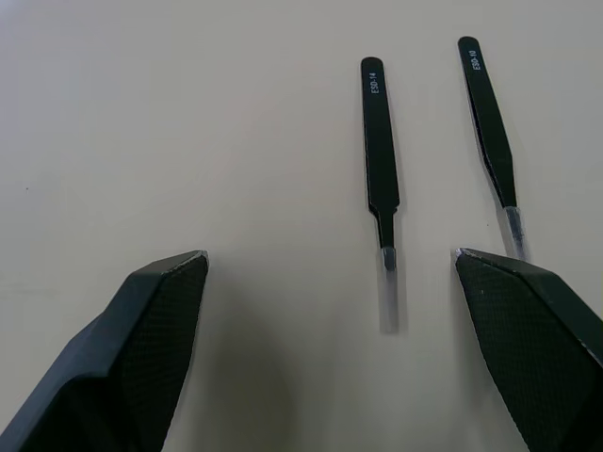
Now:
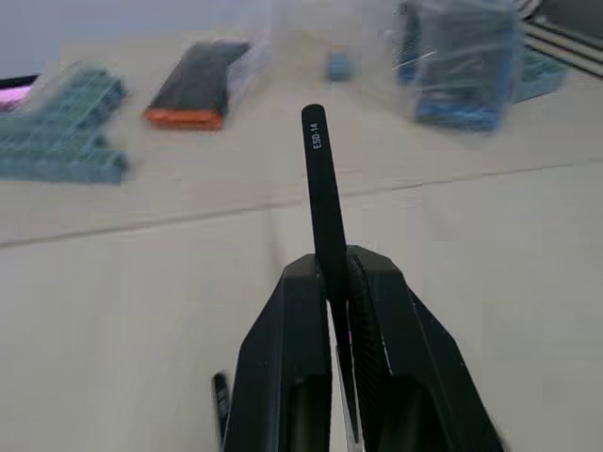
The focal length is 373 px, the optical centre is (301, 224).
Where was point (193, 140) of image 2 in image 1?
out of view
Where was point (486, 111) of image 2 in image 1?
out of view
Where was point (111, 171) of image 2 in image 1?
out of view
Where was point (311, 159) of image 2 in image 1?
on the gripper
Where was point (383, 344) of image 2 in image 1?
on the gripper
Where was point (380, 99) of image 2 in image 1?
out of view
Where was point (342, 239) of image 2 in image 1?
on the gripper
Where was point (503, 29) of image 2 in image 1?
out of view
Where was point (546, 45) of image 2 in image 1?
out of view
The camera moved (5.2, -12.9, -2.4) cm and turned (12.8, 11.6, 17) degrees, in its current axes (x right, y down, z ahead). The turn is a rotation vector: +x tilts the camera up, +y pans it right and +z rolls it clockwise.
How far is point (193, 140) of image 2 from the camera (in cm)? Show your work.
In image 1: out of view, so can't triangulate
Depth ≈ 35.5 cm
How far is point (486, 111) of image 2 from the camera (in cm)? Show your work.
In image 1: out of view, so can't triangulate
Depth ≈ 33.3 cm
